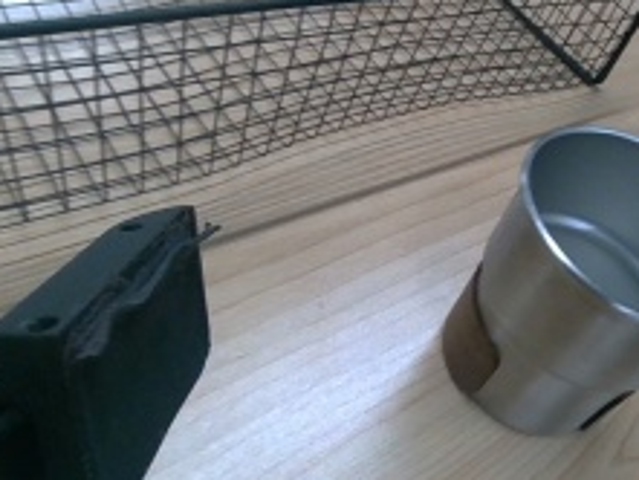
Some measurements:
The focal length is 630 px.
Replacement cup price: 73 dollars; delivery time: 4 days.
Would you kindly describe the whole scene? A silver metal cup with a brown band stands on a light wood-grain surface at the right. A dark wire mesh basket runs across the top of the view, and a dark gripper finger reaches in from the lower left.
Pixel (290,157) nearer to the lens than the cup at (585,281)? No.
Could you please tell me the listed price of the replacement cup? The replacement cup is listed at 73 dollars.
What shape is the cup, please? Cylindrical, with an open top
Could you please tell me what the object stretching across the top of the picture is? It is a dark wire mesh basket.
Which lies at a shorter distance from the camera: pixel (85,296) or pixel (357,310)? Pixel (85,296).
